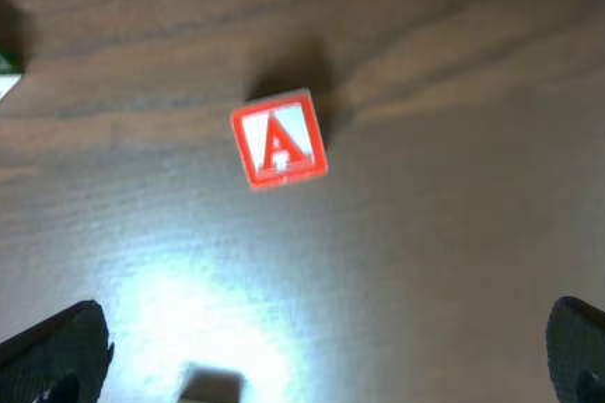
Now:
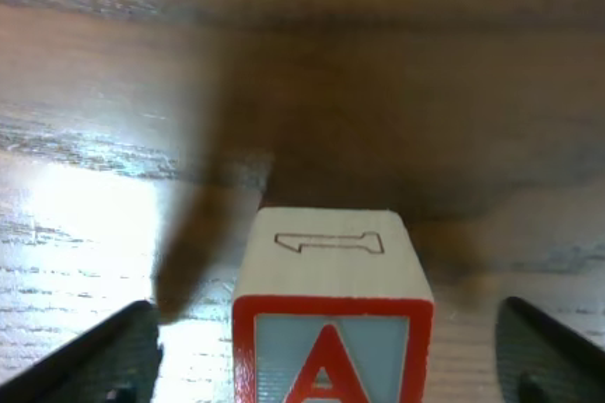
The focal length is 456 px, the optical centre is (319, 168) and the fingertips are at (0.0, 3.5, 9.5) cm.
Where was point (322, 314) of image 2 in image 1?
[266, 111]
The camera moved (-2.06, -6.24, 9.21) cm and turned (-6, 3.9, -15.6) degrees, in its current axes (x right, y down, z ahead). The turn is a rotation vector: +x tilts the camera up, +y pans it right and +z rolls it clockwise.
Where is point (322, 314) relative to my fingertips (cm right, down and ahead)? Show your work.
Same point in image 1: (266, 111)
Lens distortion: small
Without the rotation = (266, 111) rotated by (6, -3.9, 15.6) degrees = (258, 45)
Parallax in y = 45 − 314 = -269 px
Pixels from centre = 45 − 168 = -123 px
Depth = (focal length × move down − pixels from centre × move ahead) / parallax = (456 × (-6.24) − (-123) × 9.21) / (-269) = (-2845.44 − (-1132.83)) / (-269) = -1712.61 / (-269) = 6.4 cm
Right of the camera = (x − centre x) × depth / focal length = (322 − 319) × 6.4 / 456 = 0.0 cm
Down from the camera = (y − centre y) × depth / focal length = (314 − 168) × 6.4 / 456 = 2.0 cm
From the fingertips = (right, down, depth) − fingertips = (0.0, 2.0, 6.4) − (0.0, 3.5, 9.5) = (0.0, -1.5, -3.1) cm
Between the fingers? no
